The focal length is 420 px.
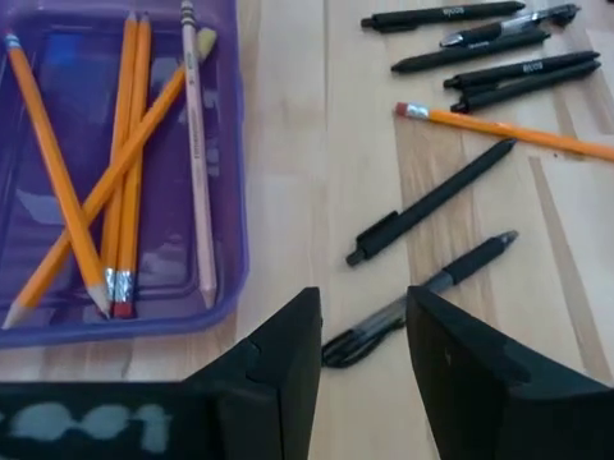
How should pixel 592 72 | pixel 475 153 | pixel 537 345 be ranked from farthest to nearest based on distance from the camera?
pixel 592 72 → pixel 475 153 → pixel 537 345

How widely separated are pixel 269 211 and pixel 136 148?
73mm

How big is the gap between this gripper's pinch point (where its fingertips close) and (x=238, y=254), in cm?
10.5

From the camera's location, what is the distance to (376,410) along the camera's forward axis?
0.184 meters

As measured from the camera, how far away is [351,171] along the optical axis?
9.40 inches

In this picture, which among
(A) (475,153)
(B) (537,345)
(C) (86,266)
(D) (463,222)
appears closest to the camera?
(C) (86,266)

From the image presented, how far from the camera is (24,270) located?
0.629 feet

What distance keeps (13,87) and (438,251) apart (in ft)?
0.810

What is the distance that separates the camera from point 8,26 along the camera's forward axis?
247mm

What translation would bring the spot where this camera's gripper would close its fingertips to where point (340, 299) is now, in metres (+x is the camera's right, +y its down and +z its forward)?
(0.001, 0.014, 0.097)

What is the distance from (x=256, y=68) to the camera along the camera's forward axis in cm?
26.4

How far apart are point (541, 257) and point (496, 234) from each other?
29mm

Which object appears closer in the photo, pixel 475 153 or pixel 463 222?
pixel 463 222

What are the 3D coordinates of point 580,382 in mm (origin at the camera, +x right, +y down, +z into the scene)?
(40, 22, 58)

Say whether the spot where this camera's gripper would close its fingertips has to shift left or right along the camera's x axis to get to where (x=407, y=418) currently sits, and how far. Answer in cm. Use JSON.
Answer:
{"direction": "right", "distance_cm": 2.9}

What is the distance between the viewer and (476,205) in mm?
240

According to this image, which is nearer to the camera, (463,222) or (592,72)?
(463,222)

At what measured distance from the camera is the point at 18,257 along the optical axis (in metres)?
0.194

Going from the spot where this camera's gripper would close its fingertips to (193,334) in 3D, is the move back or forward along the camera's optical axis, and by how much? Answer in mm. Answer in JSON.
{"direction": "forward", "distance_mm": 81}

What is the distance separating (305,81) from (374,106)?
0.047 meters

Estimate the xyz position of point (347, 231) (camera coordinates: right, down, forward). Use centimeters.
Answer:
(2.2, 0.1, 22.2)

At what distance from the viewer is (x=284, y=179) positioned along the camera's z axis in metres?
0.231

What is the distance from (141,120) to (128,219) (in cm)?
6.1

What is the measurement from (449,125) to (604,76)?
155mm

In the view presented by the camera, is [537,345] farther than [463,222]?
No

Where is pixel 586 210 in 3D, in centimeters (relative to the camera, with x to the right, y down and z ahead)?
(17.6, -1.3, 24.9)

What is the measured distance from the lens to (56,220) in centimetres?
20.3
